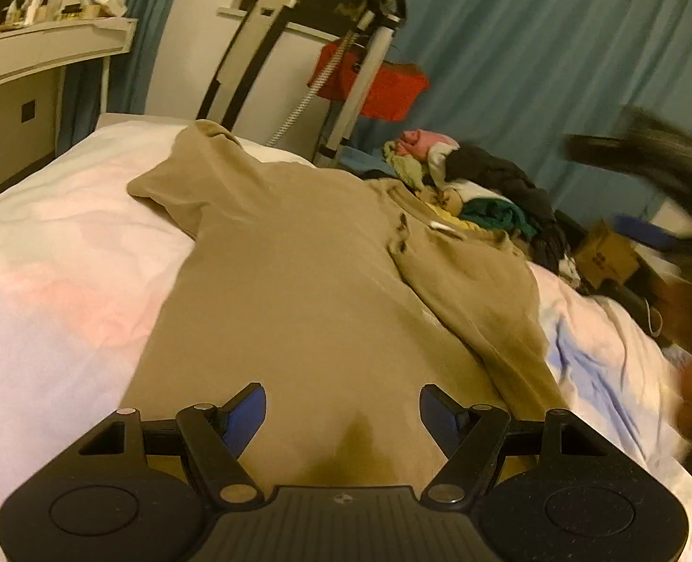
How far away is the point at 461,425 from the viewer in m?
0.10

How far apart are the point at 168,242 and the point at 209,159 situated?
5.06 inches

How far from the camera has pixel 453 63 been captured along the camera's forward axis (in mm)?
1209

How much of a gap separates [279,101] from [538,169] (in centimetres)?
119.5

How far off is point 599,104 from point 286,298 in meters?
1.68

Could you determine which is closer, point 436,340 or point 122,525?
point 122,525

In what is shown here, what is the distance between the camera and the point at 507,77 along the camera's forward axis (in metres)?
1.20

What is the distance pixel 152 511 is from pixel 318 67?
1264 mm

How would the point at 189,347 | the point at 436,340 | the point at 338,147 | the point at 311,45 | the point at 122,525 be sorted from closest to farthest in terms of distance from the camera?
the point at 122,525, the point at 189,347, the point at 436,340, the point at 338,147, the point at 311,45

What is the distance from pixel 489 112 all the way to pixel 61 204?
1.50m

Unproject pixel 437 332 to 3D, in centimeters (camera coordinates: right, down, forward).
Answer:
(8.7, 4.8, 33.0)

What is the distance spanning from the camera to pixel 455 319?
344mm

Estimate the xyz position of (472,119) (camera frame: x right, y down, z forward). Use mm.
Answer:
(529, -688, 1331)

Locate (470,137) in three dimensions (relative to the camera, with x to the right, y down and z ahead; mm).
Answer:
(527, -620, 1378)

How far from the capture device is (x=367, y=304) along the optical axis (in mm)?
312

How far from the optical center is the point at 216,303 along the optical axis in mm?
253

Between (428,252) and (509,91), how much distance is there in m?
1.26

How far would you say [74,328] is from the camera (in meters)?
0.19

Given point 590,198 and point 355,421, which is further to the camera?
point 590,198

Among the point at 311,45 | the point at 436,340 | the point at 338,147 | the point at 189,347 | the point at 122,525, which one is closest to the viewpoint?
the point at 122,525

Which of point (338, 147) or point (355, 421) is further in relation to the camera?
point (338, 147)

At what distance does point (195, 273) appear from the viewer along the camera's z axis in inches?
10.48

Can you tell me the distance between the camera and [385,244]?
15.67 inches
